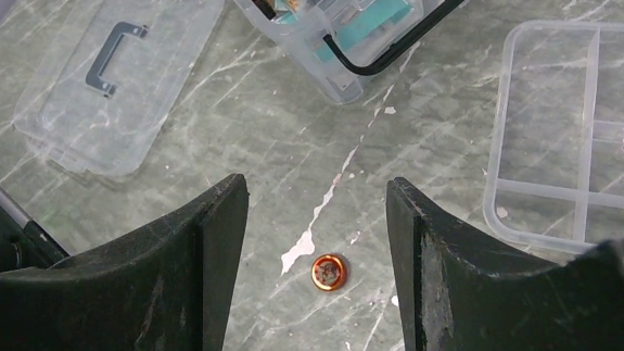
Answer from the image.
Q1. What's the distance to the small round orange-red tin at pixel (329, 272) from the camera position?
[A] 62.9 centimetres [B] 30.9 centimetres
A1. B

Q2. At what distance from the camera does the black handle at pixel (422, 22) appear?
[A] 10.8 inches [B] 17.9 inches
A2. A

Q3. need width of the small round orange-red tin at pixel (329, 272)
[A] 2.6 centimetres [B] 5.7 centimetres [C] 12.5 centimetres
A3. A

